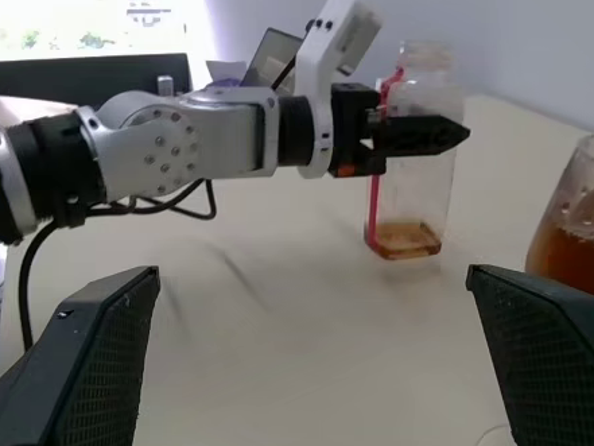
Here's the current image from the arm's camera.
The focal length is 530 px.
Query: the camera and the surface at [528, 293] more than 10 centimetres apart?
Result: No
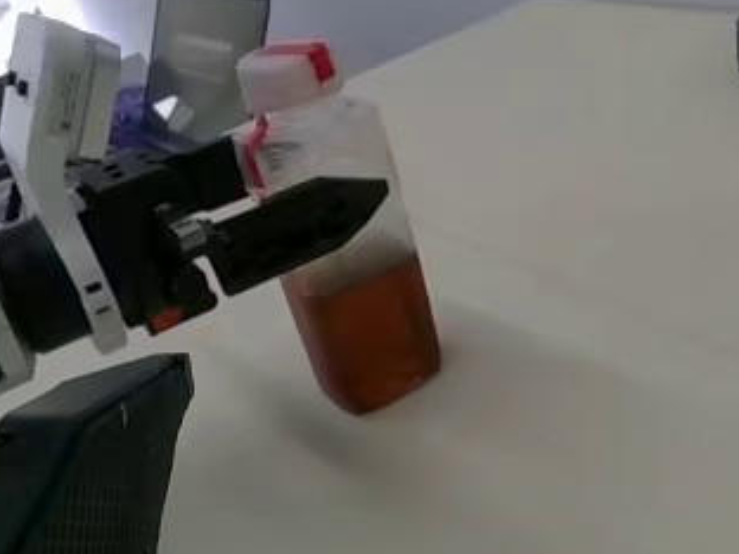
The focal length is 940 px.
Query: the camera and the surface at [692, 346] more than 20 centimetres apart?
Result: Yes
